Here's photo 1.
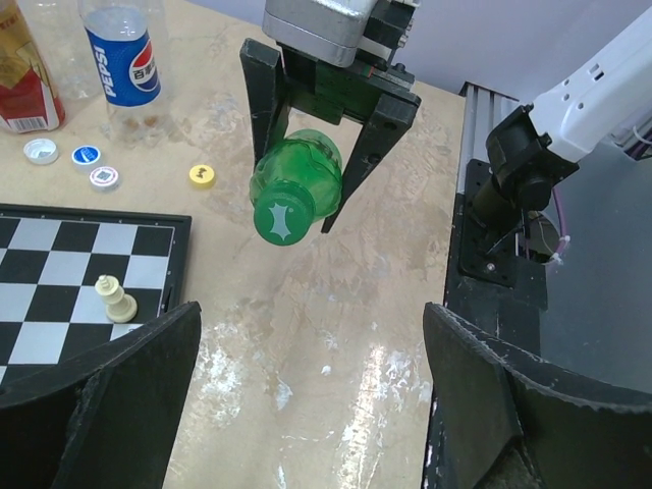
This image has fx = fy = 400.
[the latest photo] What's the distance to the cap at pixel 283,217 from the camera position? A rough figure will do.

20 cm

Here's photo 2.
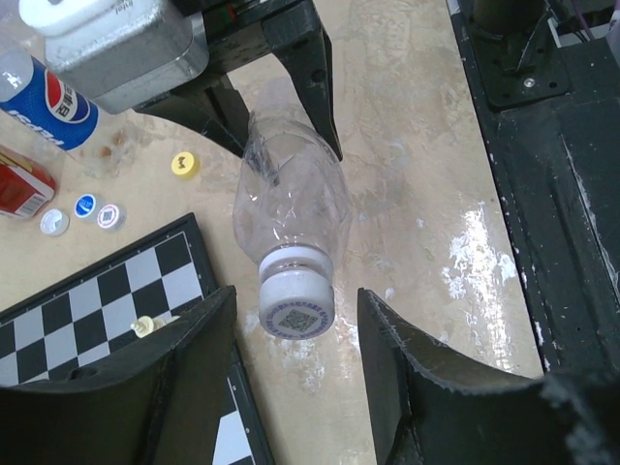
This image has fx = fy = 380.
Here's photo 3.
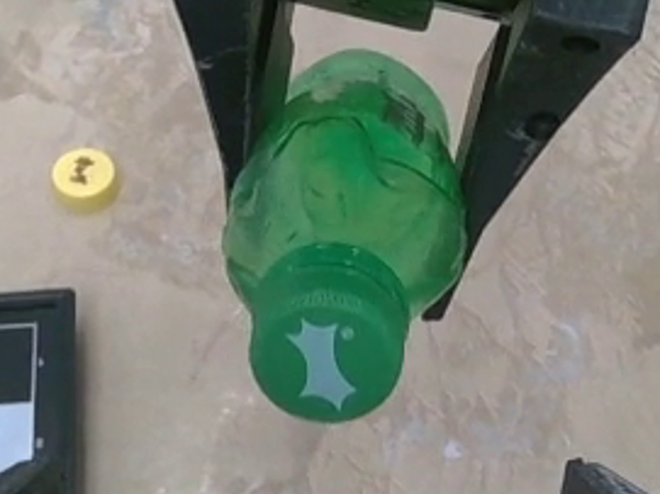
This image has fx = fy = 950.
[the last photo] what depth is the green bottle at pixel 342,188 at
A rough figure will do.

21 cm

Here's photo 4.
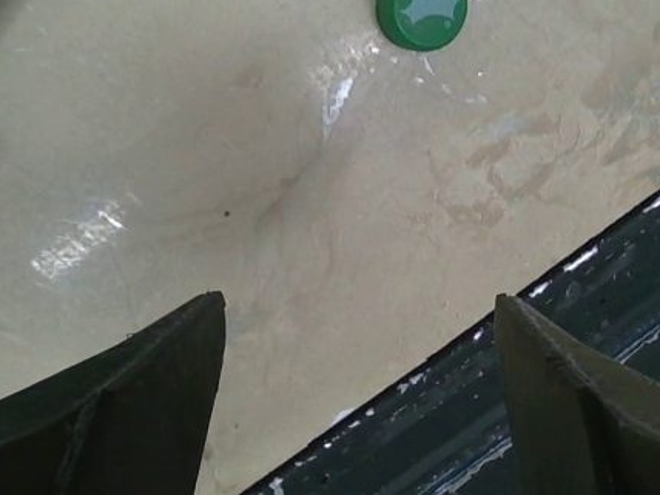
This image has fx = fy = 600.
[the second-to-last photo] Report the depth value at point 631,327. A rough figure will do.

43 cm

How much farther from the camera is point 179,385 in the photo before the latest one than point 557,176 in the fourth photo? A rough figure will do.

16 cm

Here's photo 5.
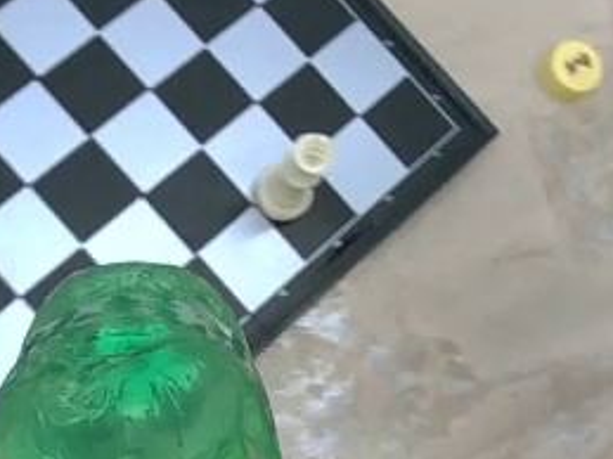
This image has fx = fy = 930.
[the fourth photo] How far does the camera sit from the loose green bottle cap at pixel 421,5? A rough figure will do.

19 cm

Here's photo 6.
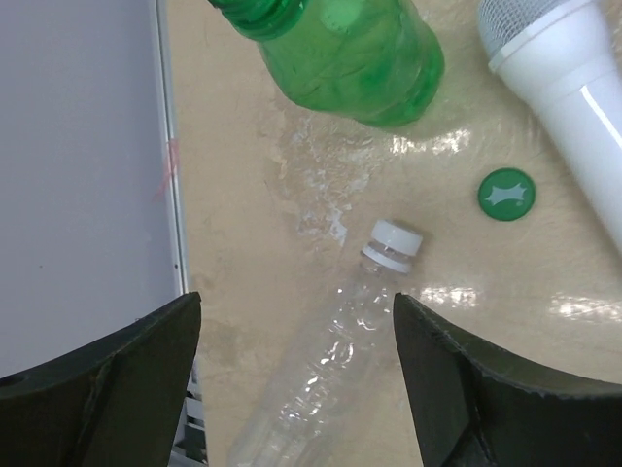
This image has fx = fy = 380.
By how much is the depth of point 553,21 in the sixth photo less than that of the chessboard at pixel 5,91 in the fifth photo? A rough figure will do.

25 cm

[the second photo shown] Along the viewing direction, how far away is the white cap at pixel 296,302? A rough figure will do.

13 cm

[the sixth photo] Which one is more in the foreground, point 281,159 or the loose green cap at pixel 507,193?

the loose green cap at pixel 507,193

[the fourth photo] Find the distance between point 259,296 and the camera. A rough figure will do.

24 cm

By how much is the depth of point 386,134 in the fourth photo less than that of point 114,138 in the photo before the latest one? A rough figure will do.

20 cm

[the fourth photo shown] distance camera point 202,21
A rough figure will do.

19 cm

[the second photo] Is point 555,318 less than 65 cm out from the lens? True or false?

true

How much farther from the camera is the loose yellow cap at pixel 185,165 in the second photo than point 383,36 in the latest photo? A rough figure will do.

29 cm

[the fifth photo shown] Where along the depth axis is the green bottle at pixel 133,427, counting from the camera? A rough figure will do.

15 cm

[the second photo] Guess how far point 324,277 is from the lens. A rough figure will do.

14 cm

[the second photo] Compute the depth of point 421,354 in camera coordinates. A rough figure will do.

8 cm

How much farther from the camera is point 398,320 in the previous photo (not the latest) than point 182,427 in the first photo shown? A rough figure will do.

12 cm

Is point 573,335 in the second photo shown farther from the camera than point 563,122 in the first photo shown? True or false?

false

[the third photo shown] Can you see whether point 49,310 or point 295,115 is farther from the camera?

point 49,310

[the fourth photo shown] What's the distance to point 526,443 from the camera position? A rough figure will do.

11 cm

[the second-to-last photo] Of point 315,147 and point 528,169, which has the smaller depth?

point 315,147

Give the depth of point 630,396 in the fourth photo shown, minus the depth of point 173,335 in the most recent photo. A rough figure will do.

-3 cm

